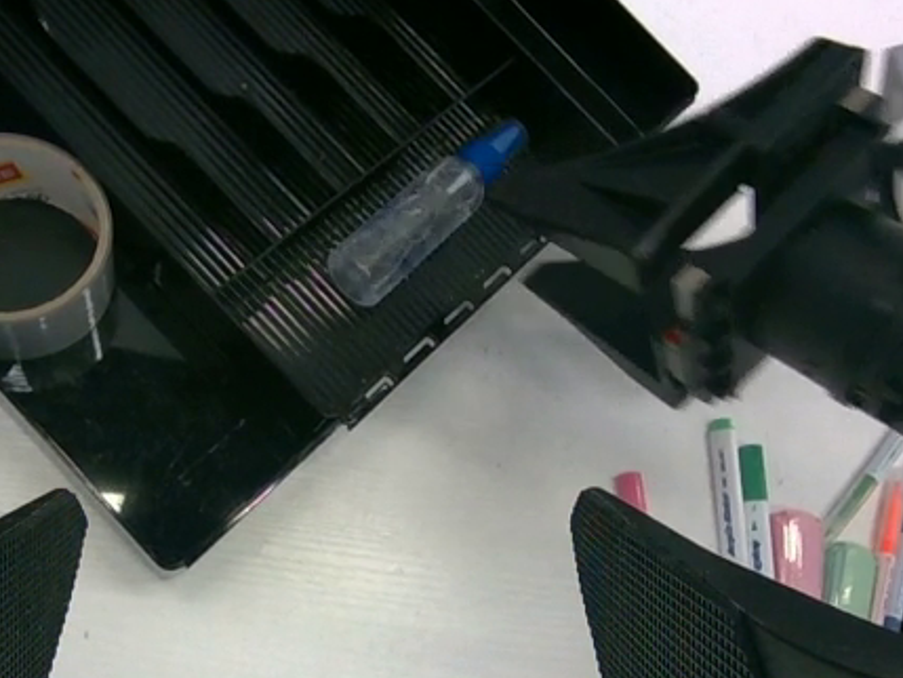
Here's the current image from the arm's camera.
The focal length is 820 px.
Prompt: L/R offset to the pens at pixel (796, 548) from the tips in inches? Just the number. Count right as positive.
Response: 9.1

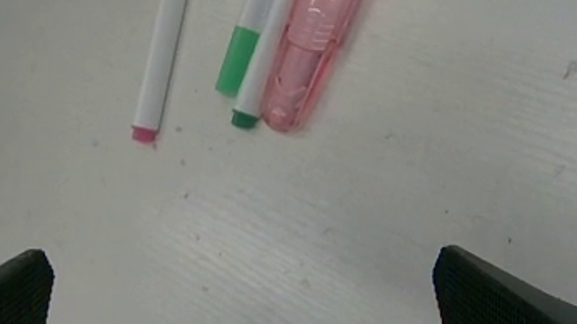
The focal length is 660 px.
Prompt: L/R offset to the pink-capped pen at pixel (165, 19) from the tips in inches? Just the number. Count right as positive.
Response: -1.5

